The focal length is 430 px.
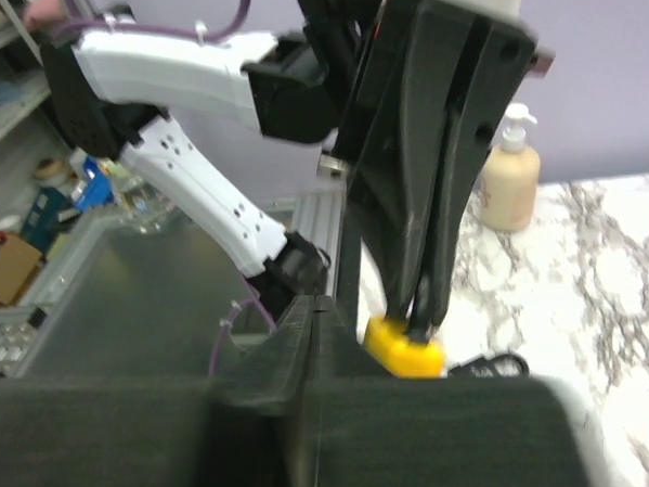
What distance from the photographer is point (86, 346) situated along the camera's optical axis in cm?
67.1

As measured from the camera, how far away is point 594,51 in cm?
58.8

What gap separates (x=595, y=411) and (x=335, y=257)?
0.403 metres

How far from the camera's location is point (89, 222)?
91.9cm

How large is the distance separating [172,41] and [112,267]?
1.869 ft

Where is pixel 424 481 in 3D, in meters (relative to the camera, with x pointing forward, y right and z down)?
(0.030, 0.007, 0.017)

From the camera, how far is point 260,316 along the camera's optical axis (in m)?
0.640

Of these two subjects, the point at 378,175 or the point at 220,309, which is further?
the point at 220,309

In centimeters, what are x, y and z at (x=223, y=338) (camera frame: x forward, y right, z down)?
(62.1, -14.7, 13.9)

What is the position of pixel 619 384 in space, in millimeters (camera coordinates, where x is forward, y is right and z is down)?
(459, 328, 157)

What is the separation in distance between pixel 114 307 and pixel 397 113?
2.238ft

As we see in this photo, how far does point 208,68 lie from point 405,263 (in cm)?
23.9

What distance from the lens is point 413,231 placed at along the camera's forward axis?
0.542 feet

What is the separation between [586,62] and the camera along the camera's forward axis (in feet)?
1.965

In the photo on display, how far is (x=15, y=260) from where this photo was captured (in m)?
1.766

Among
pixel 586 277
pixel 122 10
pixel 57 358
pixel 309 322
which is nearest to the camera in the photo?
pixel 309 322

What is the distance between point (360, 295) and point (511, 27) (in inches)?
19.34

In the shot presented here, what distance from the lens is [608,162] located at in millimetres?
706

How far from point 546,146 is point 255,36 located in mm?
561

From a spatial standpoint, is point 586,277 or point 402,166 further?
point 586,277

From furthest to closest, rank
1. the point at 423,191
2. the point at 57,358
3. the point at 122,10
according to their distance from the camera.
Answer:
the point at 57,358 > the point at 122,10 > the point at 423,191

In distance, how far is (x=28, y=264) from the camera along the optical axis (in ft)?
5.959
